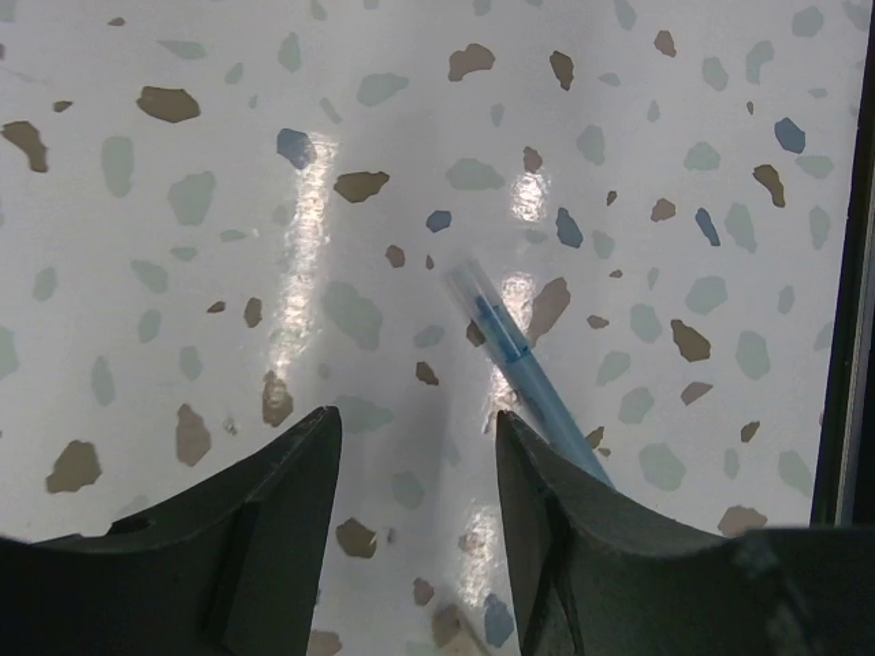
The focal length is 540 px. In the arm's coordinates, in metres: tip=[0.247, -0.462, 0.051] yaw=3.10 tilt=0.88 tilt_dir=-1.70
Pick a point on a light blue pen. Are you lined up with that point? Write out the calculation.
Light blue pen: at (481, 301)
Going straight down, the gripper lands at: (409, 404)
Offset right in the image ~ 0.026 m
Offset up in the image ~ 0.037 m
Image right, in the arm's axes = (cos(yaw), sin(yaw)) = (cos(3.10), sin(3.10)) = (-0.999, 0.042)
Image up, in the arm's axes = (-sin(yaw), cos(yaw)) = (-0.042, -0.999)
Move = offset right * image right + offset up * image up = 0.026 * (-0.999, 0.042) + 0.037 * (-0.042, -0.999) = (-0.028, -0.036) m
Target = tip + move = (0.247, -0.462) + (-0.028, -0.036) = (0.219, -0.498) m
Distance to move = sqrt((-0.028)**2 + (-0.036)**2) = 0.046 m
Lined up (within 0.02 m)? 0.046 >= 0.02, so no
